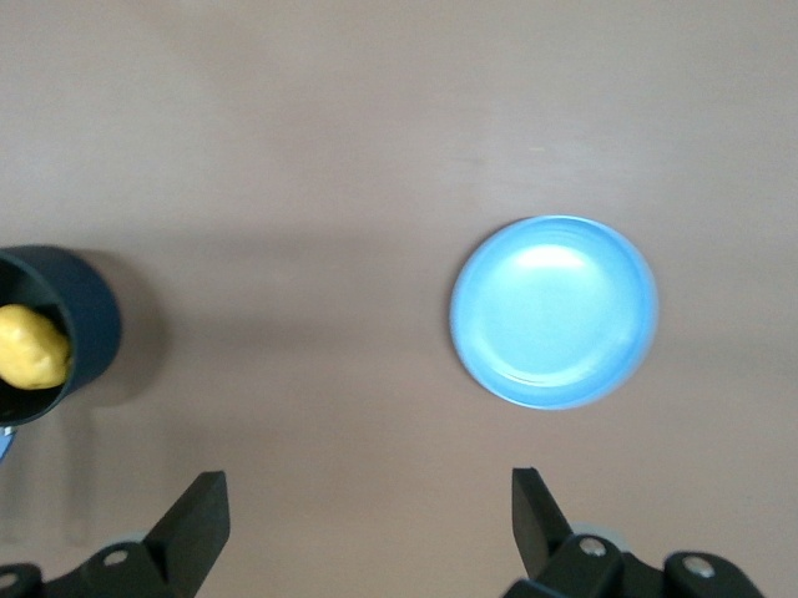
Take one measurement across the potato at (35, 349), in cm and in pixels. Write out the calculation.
Physical size ≈ 7.6 cm
Edge pixels: (35, 312), (35, 389)
Size in the image = 389 - 312 = 77 px
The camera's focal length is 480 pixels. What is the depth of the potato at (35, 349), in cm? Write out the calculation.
Distance = focal length * physical size / size in the image = 480 * 7.6 / 77 = 47.4 cm
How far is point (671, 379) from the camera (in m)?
0.510
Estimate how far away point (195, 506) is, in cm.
12.4
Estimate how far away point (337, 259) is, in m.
0.495
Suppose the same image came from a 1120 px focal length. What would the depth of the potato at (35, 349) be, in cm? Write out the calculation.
Distance = focal length * physical size / size in the image = 1120 * 7.6 / 77 = 110.5 cm
